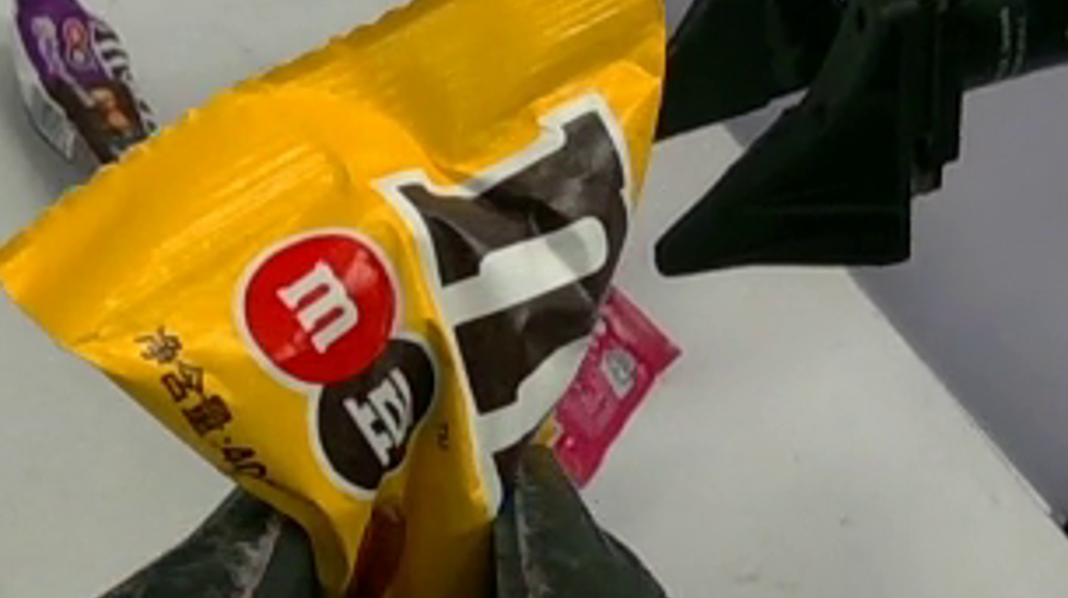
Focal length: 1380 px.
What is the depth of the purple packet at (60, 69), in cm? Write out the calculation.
Actual size ≈ 4.5 cm
Opposite edges: (18, 86), (119, 46)
Size in the image = √((119 - 18)² + (86 - 46)²) = 109 px
Distance from the camera = focal length · actual size / size in the image = 1380 · 4.5 / 109 = 57.0 cm
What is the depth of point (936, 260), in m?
0.83
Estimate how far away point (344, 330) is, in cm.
11.2
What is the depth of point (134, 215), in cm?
11.1
